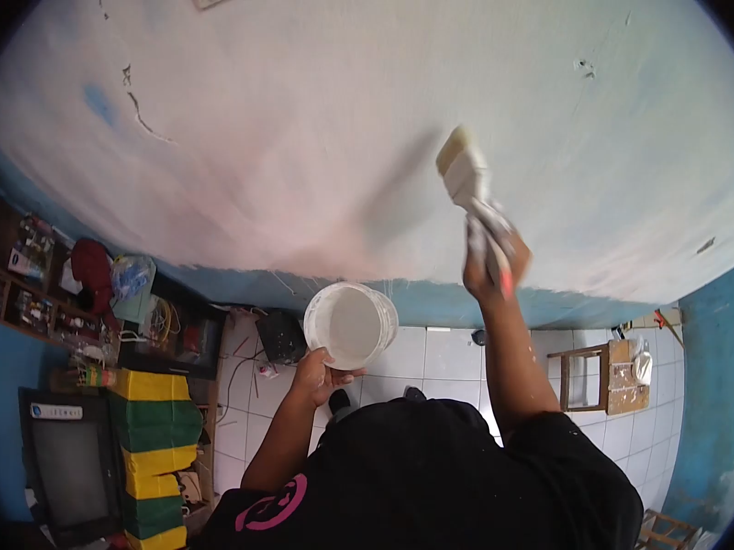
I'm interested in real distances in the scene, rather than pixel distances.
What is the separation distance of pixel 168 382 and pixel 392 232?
3.333 ft

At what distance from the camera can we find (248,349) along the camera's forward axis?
4.480ft

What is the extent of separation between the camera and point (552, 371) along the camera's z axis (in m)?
1.121

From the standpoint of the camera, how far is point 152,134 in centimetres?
29.6

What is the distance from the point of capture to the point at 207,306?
4.146ft

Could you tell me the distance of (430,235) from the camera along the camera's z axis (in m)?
0.561

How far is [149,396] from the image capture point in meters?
0.745

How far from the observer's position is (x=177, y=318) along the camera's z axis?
100.0cm

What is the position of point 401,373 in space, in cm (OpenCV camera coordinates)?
(16.2, 46.8, 128.4)

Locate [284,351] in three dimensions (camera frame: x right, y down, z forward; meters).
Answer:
(-0.358, 0.326, 1.151)

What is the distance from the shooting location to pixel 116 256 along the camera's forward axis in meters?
0.740

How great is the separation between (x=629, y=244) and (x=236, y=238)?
0.933 m

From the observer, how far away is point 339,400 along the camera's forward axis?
1246mm

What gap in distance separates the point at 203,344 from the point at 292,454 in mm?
1111

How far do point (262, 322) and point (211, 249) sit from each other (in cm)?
59.5

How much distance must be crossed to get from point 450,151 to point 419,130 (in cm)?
5.5

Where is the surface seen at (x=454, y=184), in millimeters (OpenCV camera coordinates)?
(101, -106, 304)
